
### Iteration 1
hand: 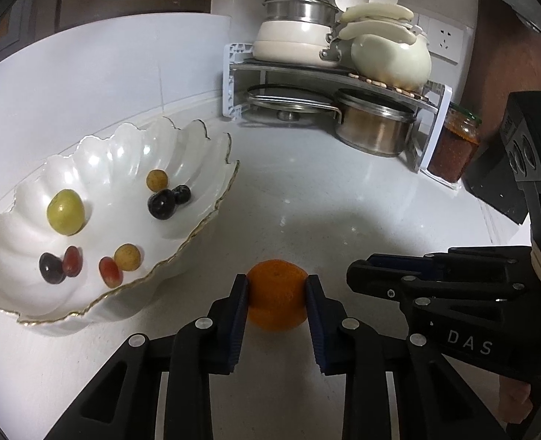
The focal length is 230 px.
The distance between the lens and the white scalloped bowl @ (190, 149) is 24.1 cm.
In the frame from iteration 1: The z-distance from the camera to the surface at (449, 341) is 5.1 cm.

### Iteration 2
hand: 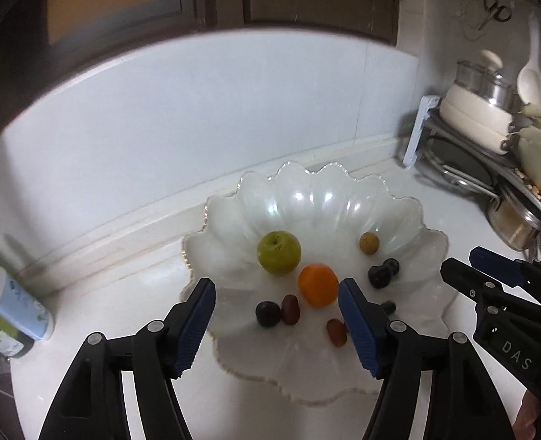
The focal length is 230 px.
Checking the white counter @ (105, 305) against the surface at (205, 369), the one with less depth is the surface at (205, 369).
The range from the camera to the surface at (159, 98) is 19.7 cm.

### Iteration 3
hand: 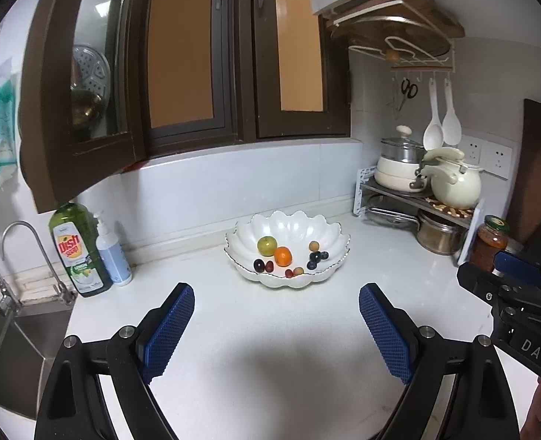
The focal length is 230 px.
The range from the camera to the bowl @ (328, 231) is 57.2 cm.
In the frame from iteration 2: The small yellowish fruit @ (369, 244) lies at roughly 26.2 cm from the camera.
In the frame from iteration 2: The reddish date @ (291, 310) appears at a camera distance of 21.3 cm.
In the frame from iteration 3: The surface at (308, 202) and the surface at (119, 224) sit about 56.1 cm from each other.
